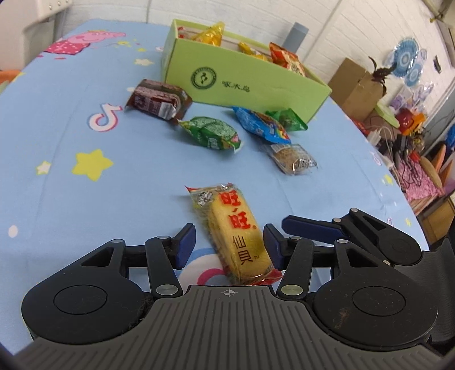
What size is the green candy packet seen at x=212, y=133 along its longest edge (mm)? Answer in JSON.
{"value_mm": 64}
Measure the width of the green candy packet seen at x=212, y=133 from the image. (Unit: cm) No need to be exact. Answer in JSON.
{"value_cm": 3}
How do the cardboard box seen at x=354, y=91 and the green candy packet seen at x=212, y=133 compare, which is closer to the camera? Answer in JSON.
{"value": "green candy packet"}
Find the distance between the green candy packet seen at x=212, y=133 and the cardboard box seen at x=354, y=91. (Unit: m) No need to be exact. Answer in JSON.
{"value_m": 0.91}
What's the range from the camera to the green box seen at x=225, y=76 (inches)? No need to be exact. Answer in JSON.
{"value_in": 11}
